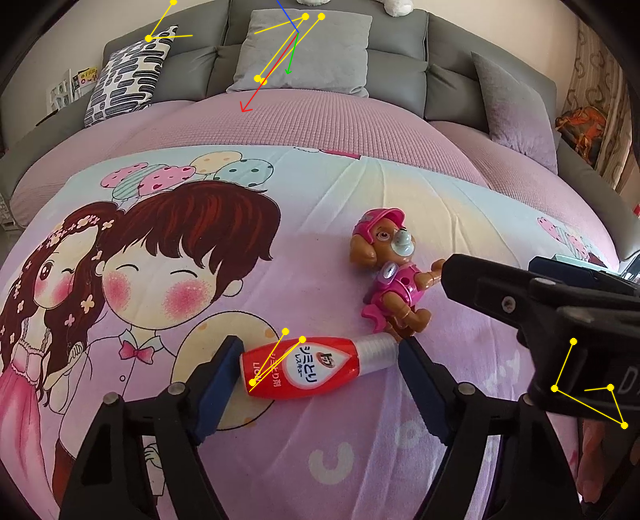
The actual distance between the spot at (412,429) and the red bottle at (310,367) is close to 6.3 cm.
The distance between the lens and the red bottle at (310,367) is 10.0 cm.
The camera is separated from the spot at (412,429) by 9.9 cm.
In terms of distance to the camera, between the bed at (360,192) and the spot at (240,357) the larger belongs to the bed at (360,192).
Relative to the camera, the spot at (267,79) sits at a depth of 50.6 cm.
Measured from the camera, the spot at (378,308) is 12.5 cm away.
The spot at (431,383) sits 7.7 cm from the camera.
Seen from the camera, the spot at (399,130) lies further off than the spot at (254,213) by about 20.5 cm.
